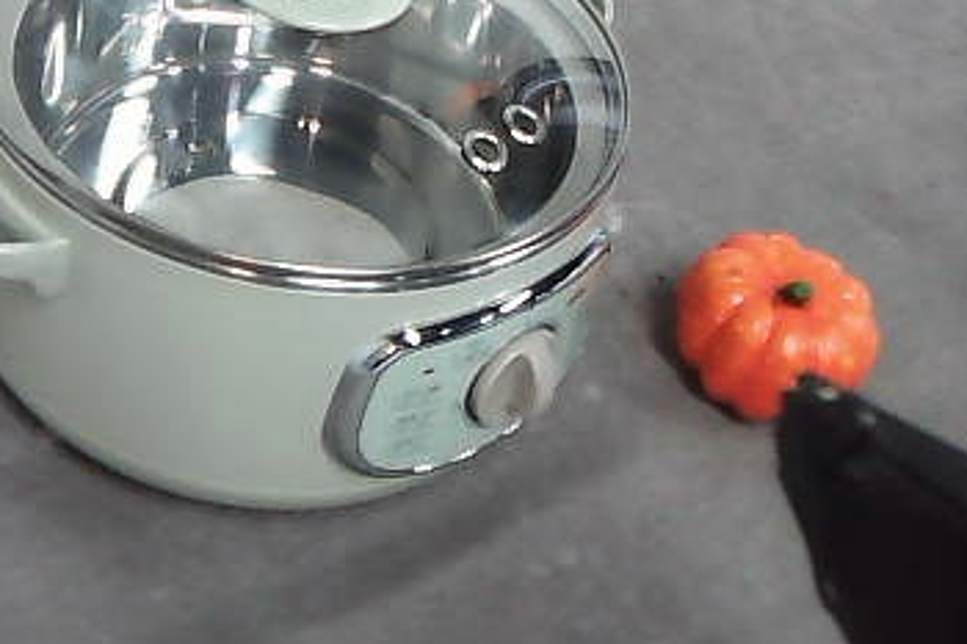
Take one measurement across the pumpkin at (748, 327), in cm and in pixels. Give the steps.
True span ≈ 7.9 cm
Endpoints: (680, 351), (866, 287)
Apparent span = √((866 - 680)² + (351 - 287)²) = 197 px
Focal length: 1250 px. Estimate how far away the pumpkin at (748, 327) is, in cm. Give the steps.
Distance from the camera = focal length × true span / apparent span = 1250 × 7.9 / 197 = 50.1 cm
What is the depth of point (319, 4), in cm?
41.0
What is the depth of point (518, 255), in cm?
38.5
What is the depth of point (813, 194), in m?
0.66
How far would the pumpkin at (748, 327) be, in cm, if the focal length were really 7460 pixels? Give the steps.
Distance from the camera = focal length × true span / apparent span = 7460 × 7.9 / 197 = 299.2 cm
